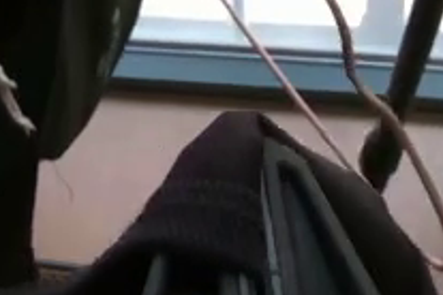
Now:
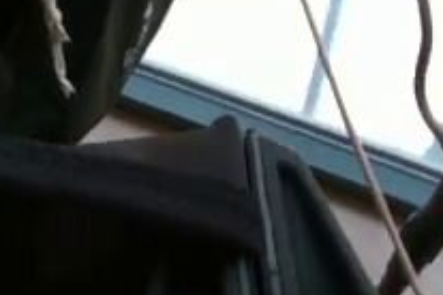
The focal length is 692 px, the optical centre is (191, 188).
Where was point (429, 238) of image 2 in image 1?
[387, 154]
